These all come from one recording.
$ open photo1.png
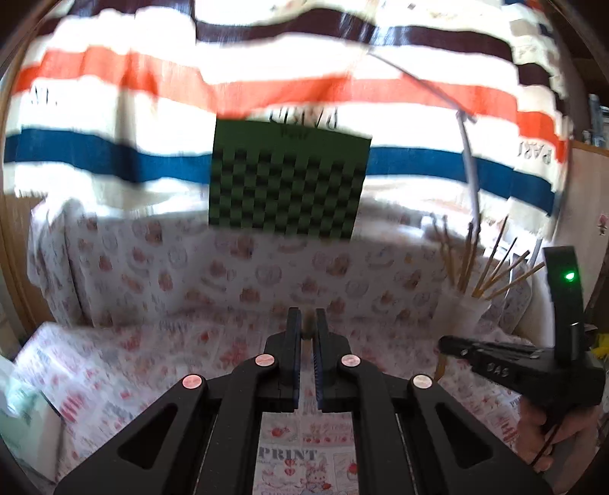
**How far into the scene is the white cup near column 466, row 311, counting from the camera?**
Around 28.1 cm.

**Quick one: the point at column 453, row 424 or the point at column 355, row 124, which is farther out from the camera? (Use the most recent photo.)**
The point at column 355, row 124.

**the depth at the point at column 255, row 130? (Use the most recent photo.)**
Around 21.6 cm.

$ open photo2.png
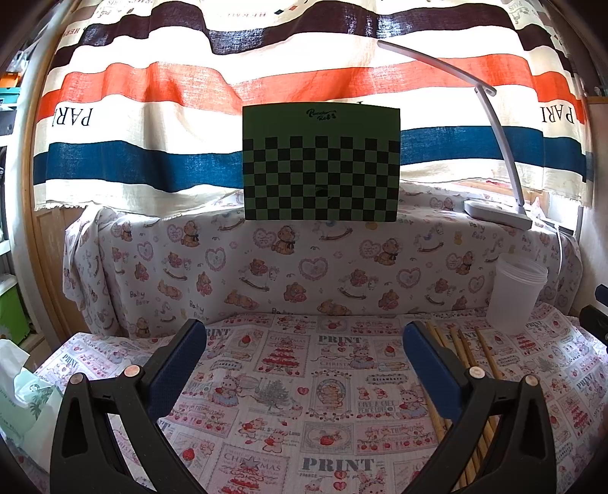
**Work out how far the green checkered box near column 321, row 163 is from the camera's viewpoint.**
Around 23.1 cm.

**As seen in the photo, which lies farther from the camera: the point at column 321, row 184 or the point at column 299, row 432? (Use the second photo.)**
The point at column 321, row 184.

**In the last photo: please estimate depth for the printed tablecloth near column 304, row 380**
Around 20.8 cm.

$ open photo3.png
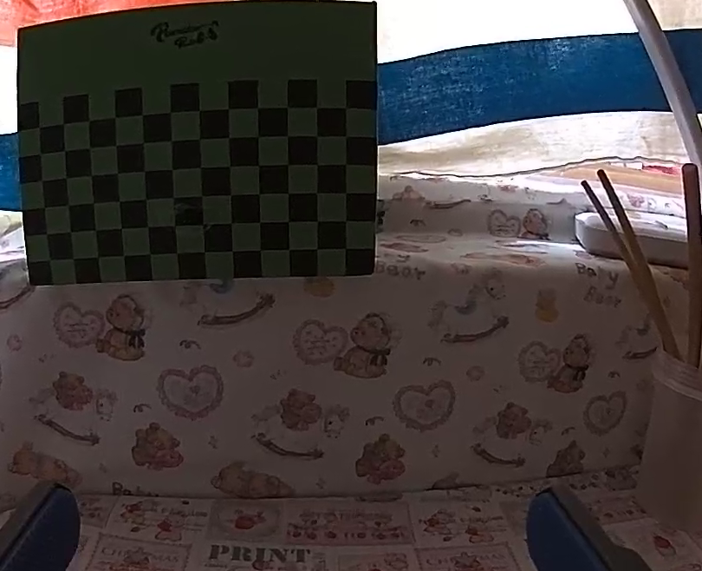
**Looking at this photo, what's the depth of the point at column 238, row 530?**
Around 26.7 cm.

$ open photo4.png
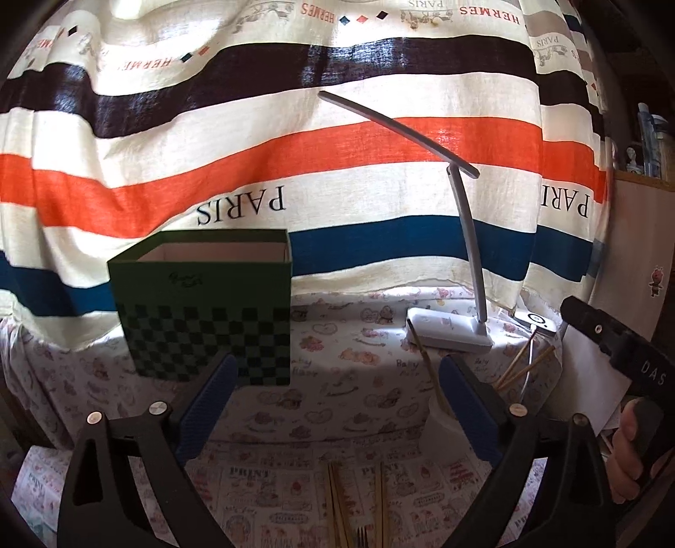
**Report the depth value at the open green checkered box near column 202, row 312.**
Around 19.6 cm.

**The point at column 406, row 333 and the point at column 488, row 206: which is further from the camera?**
The point at column 406, row 333.

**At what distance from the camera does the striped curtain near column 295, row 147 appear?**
Around 31.3 cm.

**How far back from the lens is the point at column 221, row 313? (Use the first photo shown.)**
Around 32.5 cm.

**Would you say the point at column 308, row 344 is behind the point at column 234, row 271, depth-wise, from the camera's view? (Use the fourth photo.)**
Yes.

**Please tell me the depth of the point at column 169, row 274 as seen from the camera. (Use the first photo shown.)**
Around 29.7 cm.

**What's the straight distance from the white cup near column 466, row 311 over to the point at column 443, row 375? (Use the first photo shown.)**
Around 10.1 cm.

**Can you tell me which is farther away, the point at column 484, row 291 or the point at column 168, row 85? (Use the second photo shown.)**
The point at column 484, row 291.

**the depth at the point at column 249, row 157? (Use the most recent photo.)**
Around 27.5 cm.

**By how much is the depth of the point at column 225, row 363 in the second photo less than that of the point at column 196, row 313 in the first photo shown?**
8.7 cm.

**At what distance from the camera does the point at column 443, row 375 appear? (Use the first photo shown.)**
Around 26.1 cm.

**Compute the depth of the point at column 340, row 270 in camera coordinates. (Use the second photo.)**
Around 29.4 cm.

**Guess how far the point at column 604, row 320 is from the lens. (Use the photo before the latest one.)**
Around 30.4 cm.

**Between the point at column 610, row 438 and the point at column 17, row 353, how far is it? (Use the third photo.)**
Around 38.1 cm.

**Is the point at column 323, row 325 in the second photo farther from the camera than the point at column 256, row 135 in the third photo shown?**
Yes.

